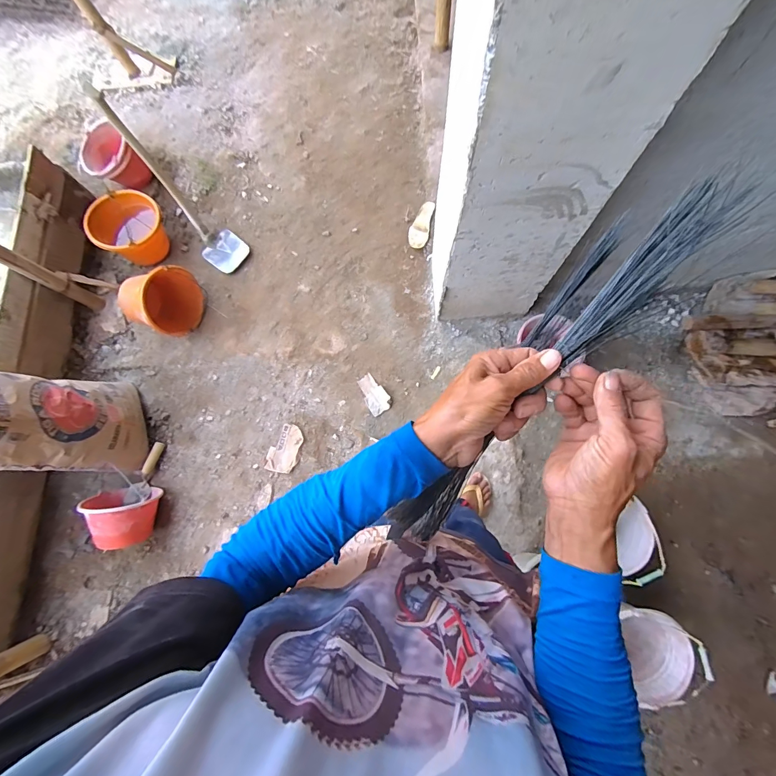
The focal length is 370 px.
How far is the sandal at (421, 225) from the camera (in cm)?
162.8
